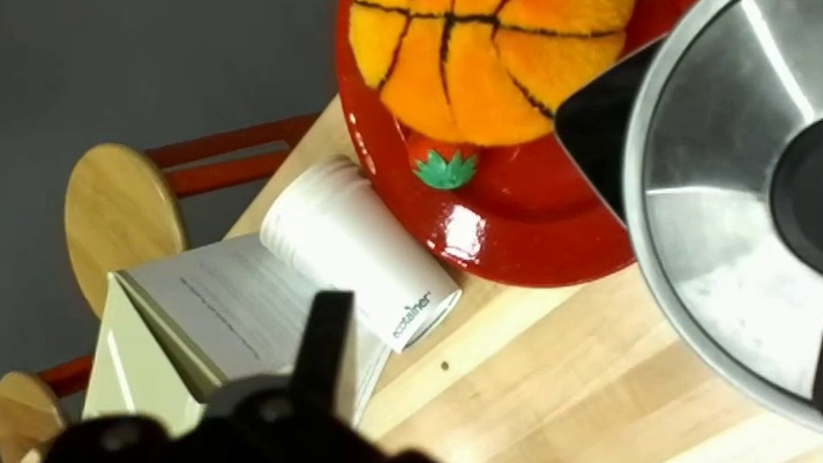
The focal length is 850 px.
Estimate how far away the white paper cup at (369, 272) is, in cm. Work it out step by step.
Physical span ≈ 12.0 cm
Edge pixels: (291, 185), (423, 333)
Span in the image = √((423 − 291)² + (333 − 185)²) = 198 px
Distance = focal length × physical span ÷ span in the image = 850 × 12.0 ÷ 198 = 51.5 cm
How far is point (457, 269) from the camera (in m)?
0.545
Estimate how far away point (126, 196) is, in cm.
136.6
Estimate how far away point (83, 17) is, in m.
2.611
